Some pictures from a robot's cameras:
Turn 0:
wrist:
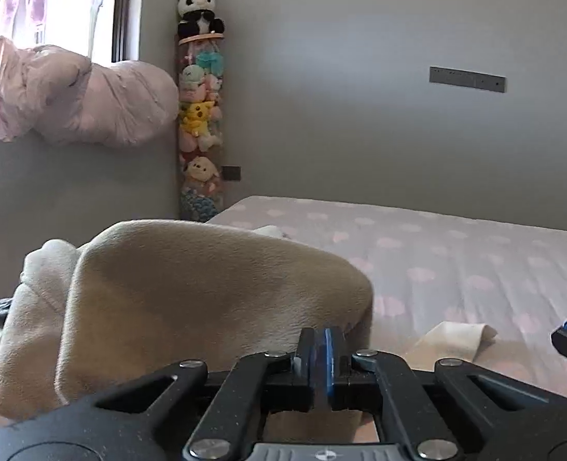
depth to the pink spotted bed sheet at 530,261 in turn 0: 0.9 m
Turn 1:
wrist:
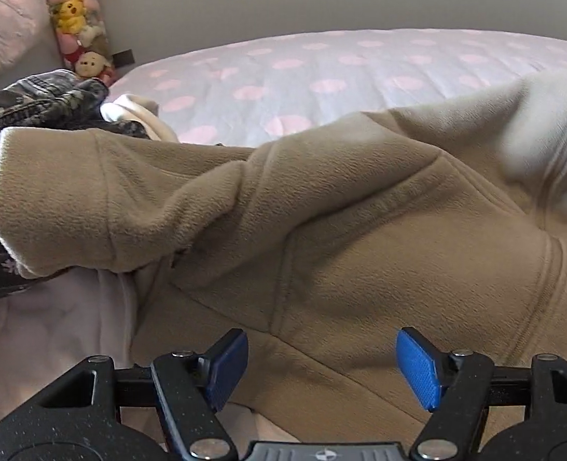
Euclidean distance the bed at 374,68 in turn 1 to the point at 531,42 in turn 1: 0.7 m
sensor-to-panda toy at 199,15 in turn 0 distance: 1.9 m
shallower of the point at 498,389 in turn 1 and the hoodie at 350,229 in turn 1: the point at 498,389 in turn 1
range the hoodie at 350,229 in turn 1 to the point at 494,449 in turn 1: 0.2 m
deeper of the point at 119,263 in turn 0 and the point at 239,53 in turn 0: the point at 239,53 in turn 0
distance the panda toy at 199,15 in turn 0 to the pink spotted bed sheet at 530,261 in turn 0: 2.0 m
